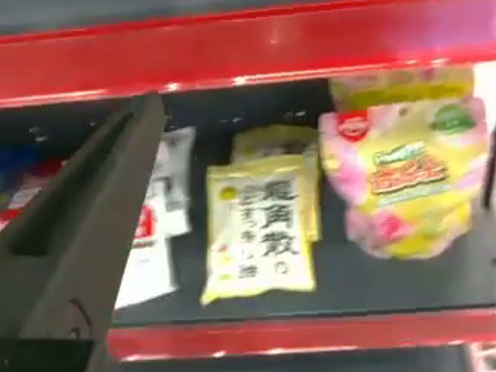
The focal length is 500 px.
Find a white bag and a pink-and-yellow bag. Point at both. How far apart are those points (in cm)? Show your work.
White bag: at (264, 226), depth ≈ 63.7 cm
Pink-and-yellow bag: at (410, 172), depth ≈ 53.5 cm
Difference in the image plane ≈ 18.2 cm
Depth difference = 63.7 - 53.5 = 10.2 cm
Straight-line distance = √(difference in the image plane² + depth difference²) = √(18.2² + 10.2²) = 20.9 cm
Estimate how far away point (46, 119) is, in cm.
75.8
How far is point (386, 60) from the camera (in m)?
0.273
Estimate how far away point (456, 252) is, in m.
0.627
